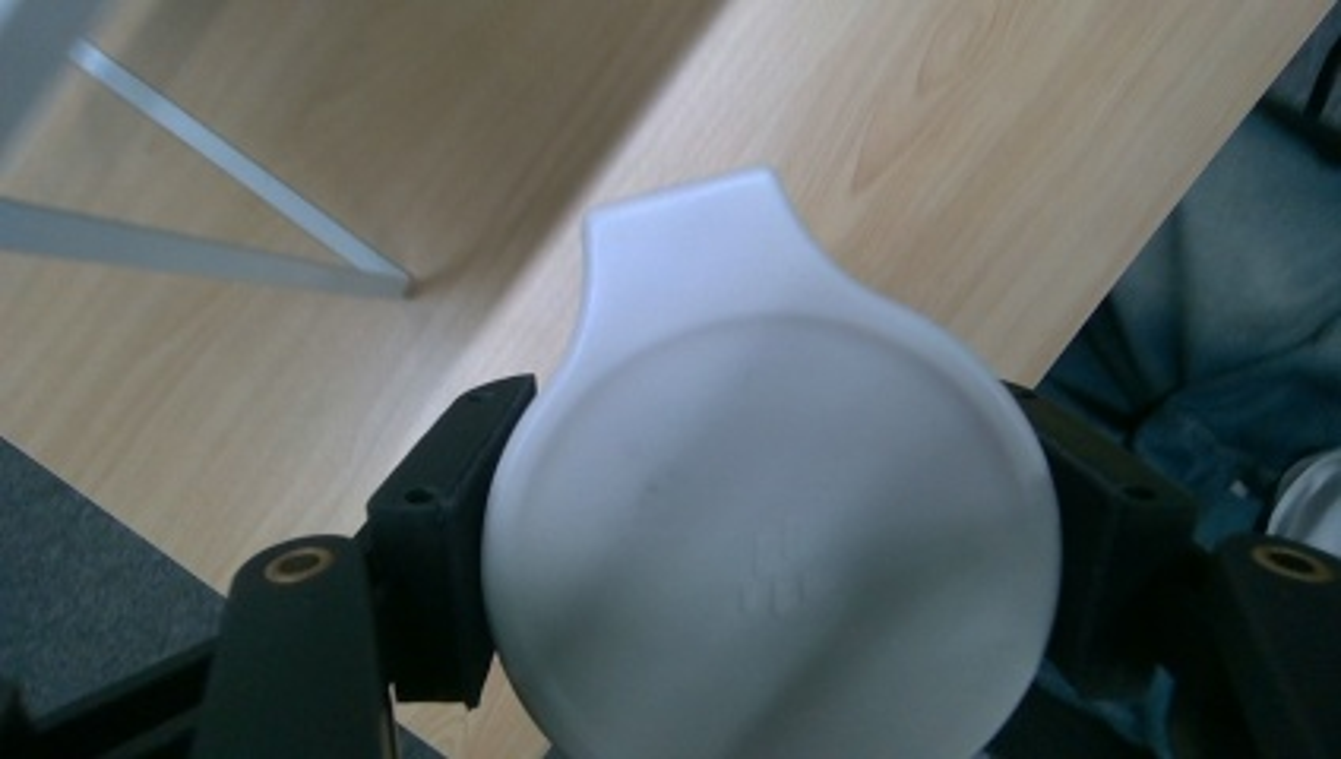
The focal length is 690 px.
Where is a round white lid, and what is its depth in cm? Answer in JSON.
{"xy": [776, 545], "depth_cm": 7.5}
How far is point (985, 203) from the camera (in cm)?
34.9
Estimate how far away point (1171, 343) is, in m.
0.44
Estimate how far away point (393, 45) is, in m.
0.34
